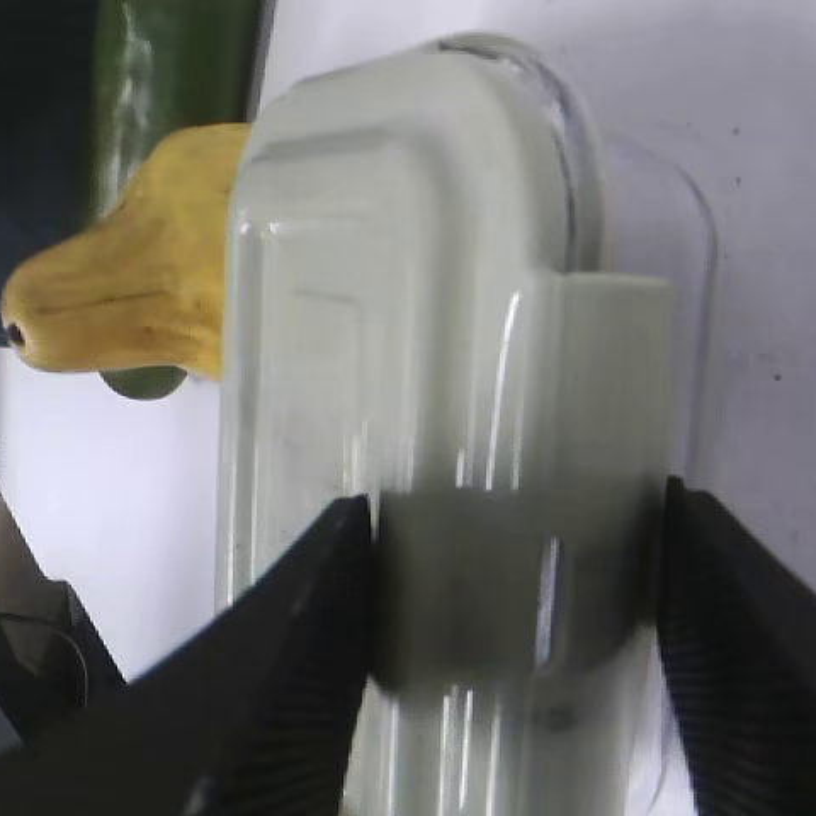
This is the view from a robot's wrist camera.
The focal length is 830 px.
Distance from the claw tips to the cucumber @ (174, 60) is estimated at 214 mm.
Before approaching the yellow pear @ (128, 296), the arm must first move 87 mm left and 11 mm up.
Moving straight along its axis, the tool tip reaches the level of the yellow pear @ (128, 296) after 82 mm.
